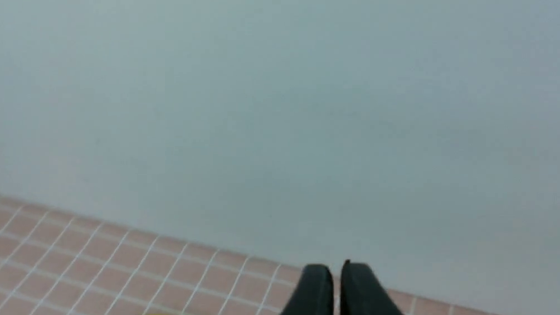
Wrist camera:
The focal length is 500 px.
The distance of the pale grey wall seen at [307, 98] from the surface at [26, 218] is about 61.4cm.
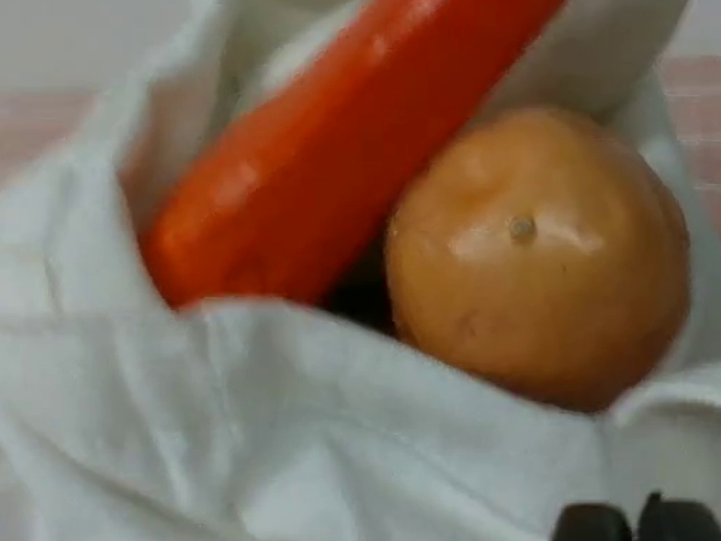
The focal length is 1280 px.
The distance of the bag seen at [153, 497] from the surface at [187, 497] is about 0.7cm.
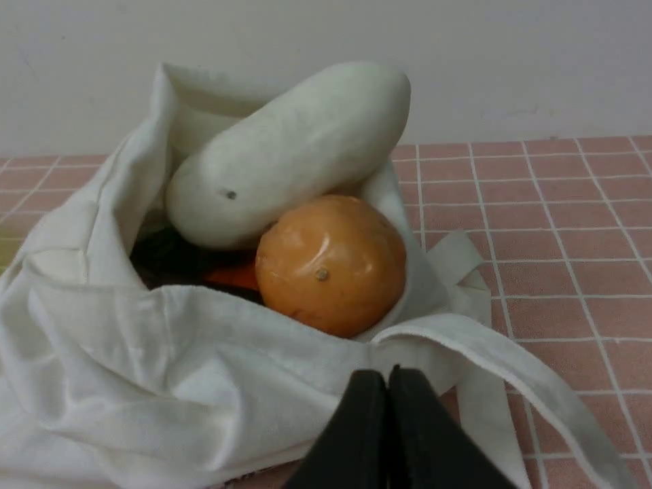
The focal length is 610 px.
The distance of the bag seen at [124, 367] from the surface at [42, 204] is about 38.5cm.
